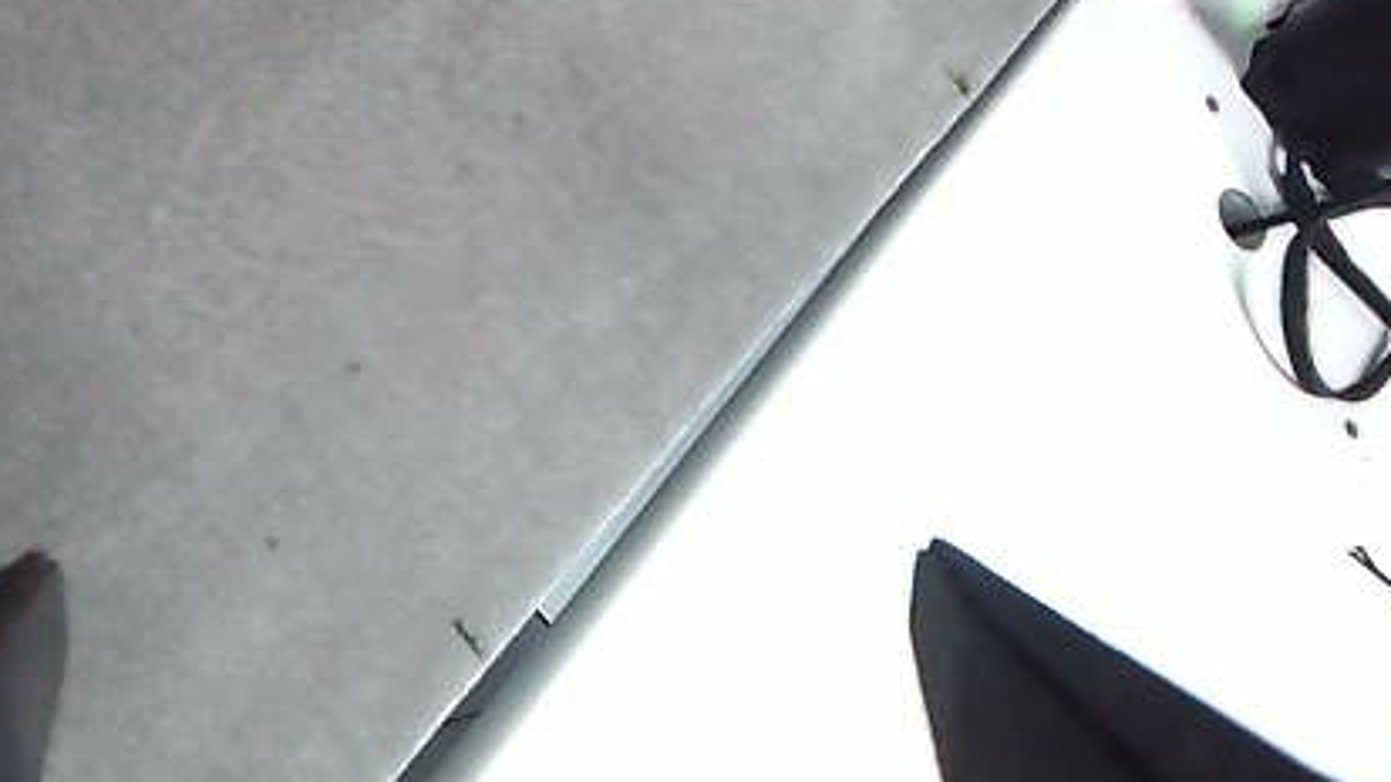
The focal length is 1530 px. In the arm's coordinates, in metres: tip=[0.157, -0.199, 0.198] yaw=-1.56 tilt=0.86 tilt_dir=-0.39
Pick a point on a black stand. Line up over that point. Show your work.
Black stand: pixel (1375, 85)
Spot straight below the gripper: (88, 768)
Offset right in the picture ≈ 0.343 m
Offset up in the picture ≈ 0.192 m
Picture right, in the arm's axes = (cos(yaw), sin(yaw)) = (cos(-1.56), sin(-1.56)) = (0.011, -1.000)
Picture up, in the arm's axes = (-sin(yaw), cos(yaw)) = (1.000, 0.011)
Move = offset right × picture right + offset up × picture up = 0.343 × (0.011, -1.000) + 0.192 × (1.000, 0.011) = (0.196, -0.341) m
New position = tip + move = (0.157, -0.199) + (0.196, -0.341) = (0.353, -0.540) m
Length of the move = √(0.196² + (-0.341)²) = 0.393 m
Lined up before moving (within 0.02 m)? 0.393 ≥ 0.02, so no
